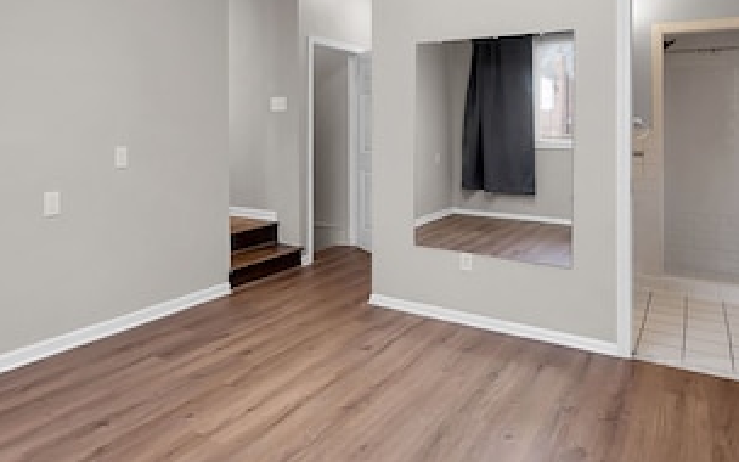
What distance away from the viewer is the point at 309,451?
2496 millimetres

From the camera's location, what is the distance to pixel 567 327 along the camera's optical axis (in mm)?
3667

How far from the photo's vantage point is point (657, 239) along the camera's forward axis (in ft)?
16.5

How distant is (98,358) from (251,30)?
3.34 m

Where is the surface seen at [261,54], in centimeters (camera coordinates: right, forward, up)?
(-102, 540, 165)

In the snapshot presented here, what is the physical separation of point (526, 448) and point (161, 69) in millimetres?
3041

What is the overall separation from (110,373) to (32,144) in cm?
132

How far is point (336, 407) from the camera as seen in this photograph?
2.87m

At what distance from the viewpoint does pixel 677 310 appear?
4.44 m

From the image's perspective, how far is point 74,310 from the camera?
346cm

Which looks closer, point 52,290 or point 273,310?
point 52,290

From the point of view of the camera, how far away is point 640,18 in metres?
4.59

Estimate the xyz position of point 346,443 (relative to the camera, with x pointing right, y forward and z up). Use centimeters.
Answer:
(-11, 257, -85)

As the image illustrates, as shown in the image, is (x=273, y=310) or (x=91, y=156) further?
(x=273, y=310)

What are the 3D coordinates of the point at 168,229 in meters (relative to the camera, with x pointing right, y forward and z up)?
(-1.39, 4.02, 0.02)

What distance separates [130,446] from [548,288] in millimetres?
2417

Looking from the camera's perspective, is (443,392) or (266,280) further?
(266,280)

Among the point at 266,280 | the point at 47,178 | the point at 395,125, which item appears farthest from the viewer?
the point at 266,280

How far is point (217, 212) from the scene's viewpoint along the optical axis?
439cm

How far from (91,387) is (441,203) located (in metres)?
2.36

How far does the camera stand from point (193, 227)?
13.8 ft

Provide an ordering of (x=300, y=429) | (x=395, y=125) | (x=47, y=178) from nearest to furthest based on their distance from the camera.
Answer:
(x=300, y=429), (x=47, y=178), (x=395, y=125)

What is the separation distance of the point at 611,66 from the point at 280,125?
2.93 metres
